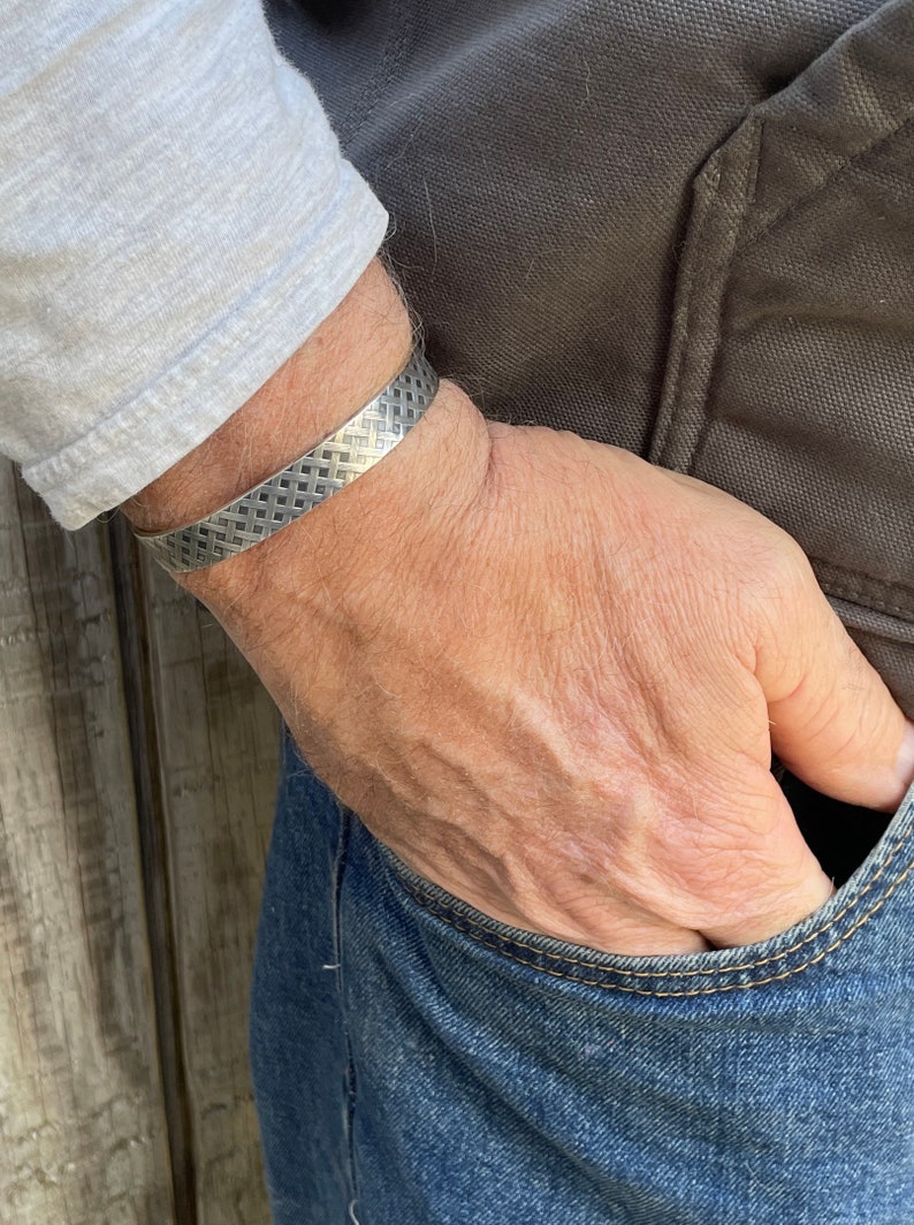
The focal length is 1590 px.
Input: Distance of the silver cuff bracelet from the lens in cm? A rough figure will do. Just the number.
Output: 31
Input: The silver cuff bracelet length in cm? A rough figure will do. Just the number.
Output: 6
